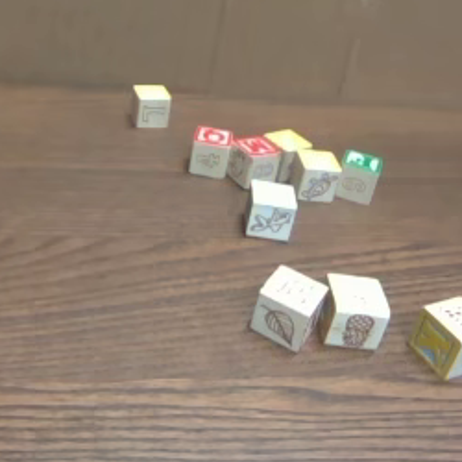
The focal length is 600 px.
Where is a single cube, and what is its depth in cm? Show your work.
Pixel: (274, 209)
Opposite edges: (268, 240), (275, 183)
Size in pixels = √((275 − 268)² + (240 − 183)²) = 57 px
Real size ≈ 4.0 cm
Depth = focal length × real size / size in pixels = 600 × 4.0 / 57 = 42.1 cm
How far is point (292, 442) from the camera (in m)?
0.285
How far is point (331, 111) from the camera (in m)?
0.636
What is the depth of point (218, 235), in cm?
42.2
